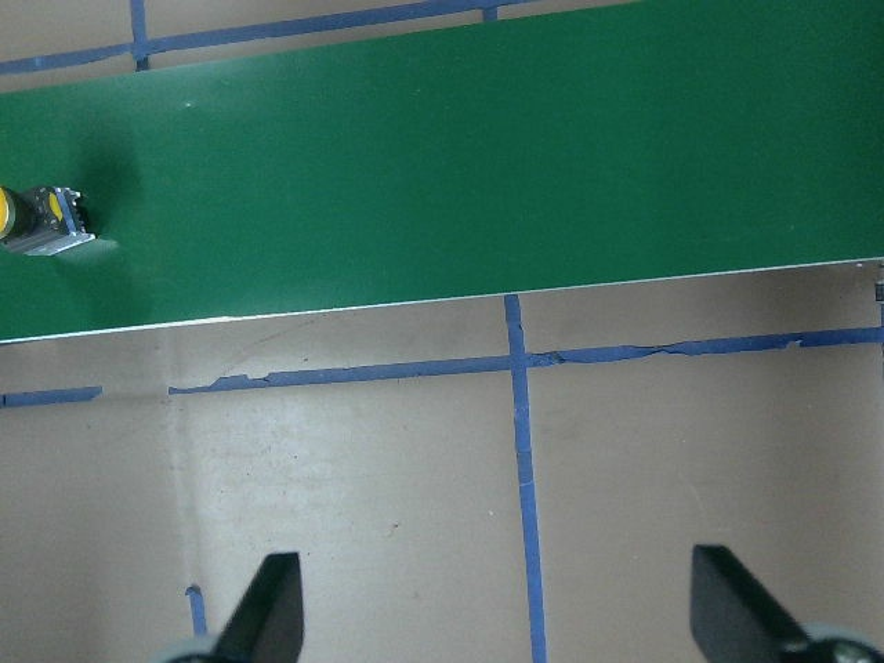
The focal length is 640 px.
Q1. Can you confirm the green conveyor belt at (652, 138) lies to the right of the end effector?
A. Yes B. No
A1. A

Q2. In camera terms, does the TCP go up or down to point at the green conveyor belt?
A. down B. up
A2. B

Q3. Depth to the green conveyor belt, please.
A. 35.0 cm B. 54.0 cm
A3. A

